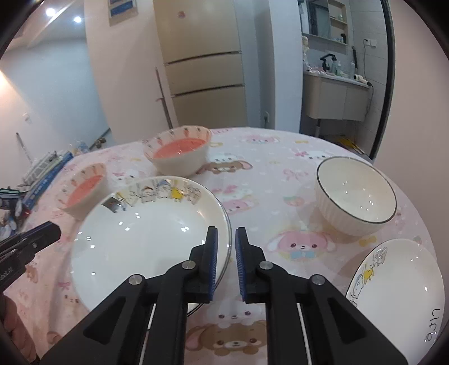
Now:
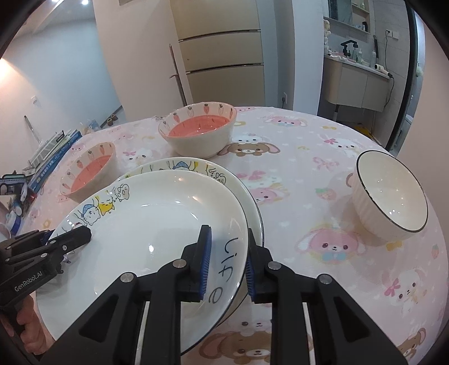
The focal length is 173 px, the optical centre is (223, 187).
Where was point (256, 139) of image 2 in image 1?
[231, 158]
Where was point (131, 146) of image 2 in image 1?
[120, 167]
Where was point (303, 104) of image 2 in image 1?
[283, 122]
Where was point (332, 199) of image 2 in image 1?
[300, 205]
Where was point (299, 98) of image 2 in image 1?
[280, 116]
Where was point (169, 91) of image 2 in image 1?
[155, 114]
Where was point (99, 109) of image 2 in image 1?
[88, 131]
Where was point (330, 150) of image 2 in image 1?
[300, 162]
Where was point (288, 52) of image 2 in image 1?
[268, 71]
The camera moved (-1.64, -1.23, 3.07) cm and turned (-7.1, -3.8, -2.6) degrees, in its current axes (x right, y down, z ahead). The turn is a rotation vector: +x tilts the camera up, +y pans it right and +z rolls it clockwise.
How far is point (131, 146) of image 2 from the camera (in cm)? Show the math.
In image 1: (120, 167)
Lens distortion: too large to triangulate
Estimated depth ≈ 33.3 cm
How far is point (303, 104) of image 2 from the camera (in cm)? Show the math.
In image 1: (283, 122)
Lens distortion: too large to triangulate
Estimated depth ≈ 116.7 cm
